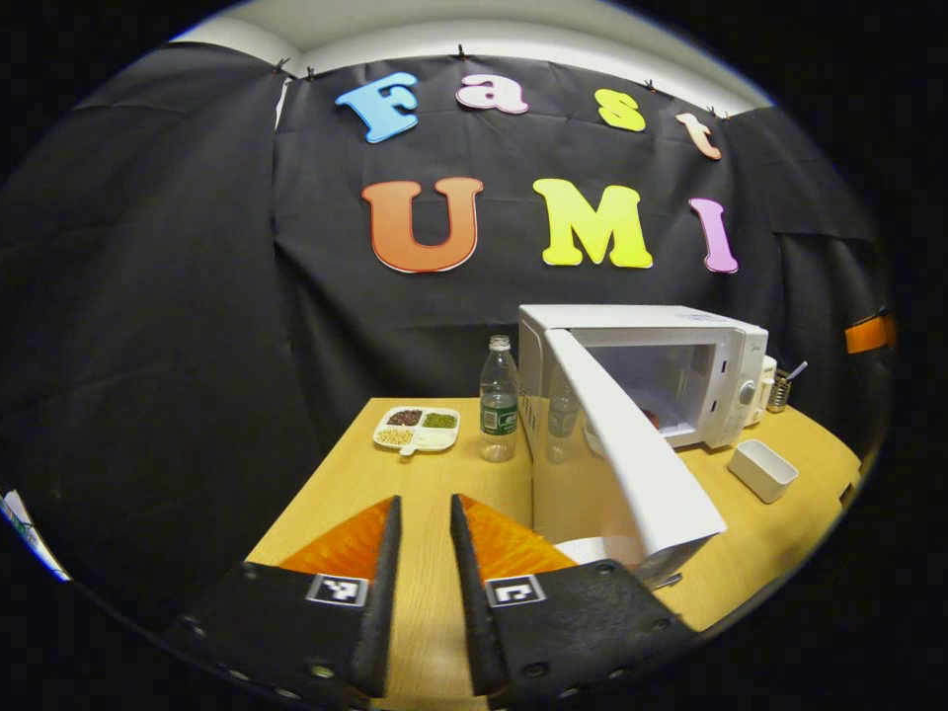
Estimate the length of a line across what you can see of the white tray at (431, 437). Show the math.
Actual size ≈ 14.8 cm
Opposite edges: (374, 431), (458, 431)
Size in pixels = 458 - 374 = 84 px
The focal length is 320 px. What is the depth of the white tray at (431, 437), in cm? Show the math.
Depth = focal length * actual size / size in pixels = 320 * 14.8 / 84 = 56.4 cm
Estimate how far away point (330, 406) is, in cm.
79.0
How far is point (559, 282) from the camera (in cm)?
72.7
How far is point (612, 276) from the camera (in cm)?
71.2
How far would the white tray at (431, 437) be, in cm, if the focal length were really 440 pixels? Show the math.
Depth = focal length * actual size / size in pixels = 440 * 14.8 / 84 = 77.5 cm
